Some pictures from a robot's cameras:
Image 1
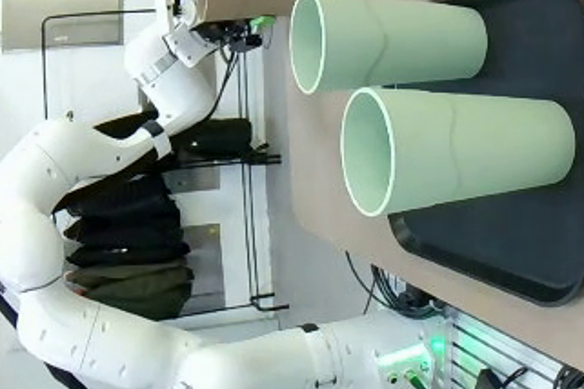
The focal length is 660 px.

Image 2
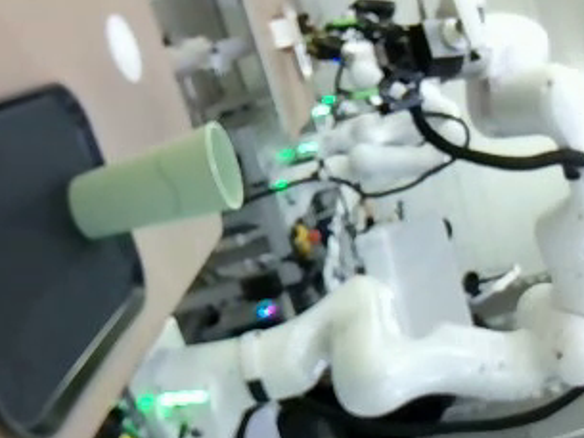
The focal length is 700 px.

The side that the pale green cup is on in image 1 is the right.
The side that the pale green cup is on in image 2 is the left.
